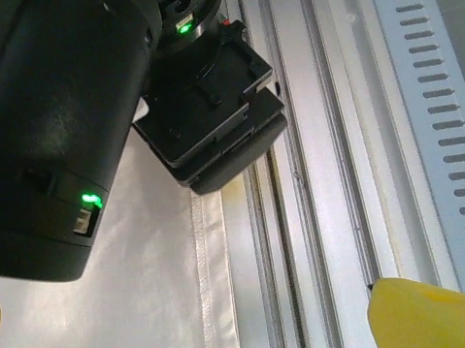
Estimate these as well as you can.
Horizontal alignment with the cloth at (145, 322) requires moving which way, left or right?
left
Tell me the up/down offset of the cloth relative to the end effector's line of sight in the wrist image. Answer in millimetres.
down by 122 mm
